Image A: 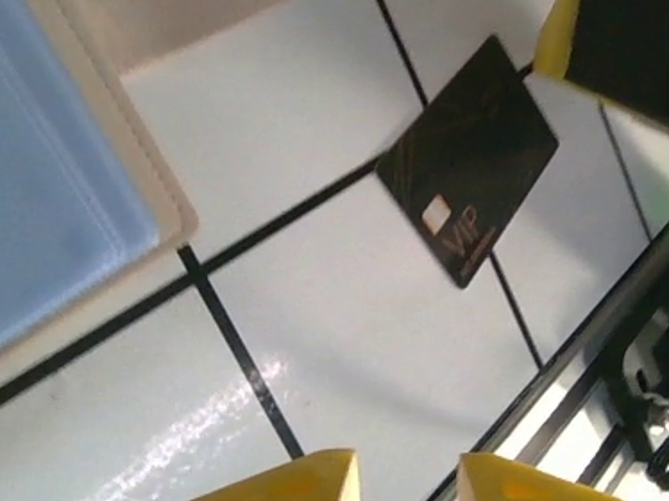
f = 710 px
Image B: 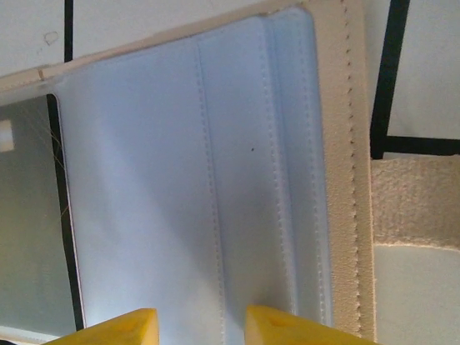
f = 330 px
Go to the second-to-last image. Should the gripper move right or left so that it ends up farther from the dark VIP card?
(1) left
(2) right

(1) left

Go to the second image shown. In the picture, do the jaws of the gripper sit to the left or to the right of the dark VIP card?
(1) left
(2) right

(2) right

